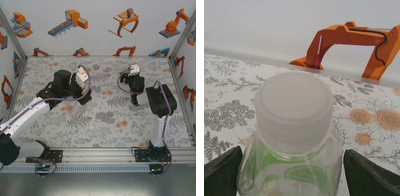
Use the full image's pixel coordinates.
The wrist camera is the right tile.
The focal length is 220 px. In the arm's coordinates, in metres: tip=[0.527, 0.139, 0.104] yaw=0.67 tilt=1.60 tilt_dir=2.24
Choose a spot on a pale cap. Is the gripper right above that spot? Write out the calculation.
Pale cap: pixel (292, 108)
Spot straight below the gripper: (292, 153)
Gap right in the image ≈ -0.001 m
Gap up in the image ≈ -0.022 m (measured parallel to the ground, though from here the point appears above the landing spot)
Image right, in the arm's axes = (cos(yaw), sin(yaw)) = (cos(0.67), sin(0.67)) = (0.784, 0.621)
Image up, in the arm's axes = (-sin(yaw), cos(yaw)) = (-0.621, 0.784)
Move = gap right * image right + gap up * image up = -0.001 * (0.784, 0.621) + (-0.022) * (-0.621, 0.784) = (0.013, -0.018) m
New position = tip + move = (0.527, 0.139) + (0.013, -0.018) = (0.540, 0.121) m
Distance to move = sqrt(0.013^2 + (-0.018)^2) = 0.022 m
Lined up (within 0.02 m)? 0.022 >= 0.02, so no
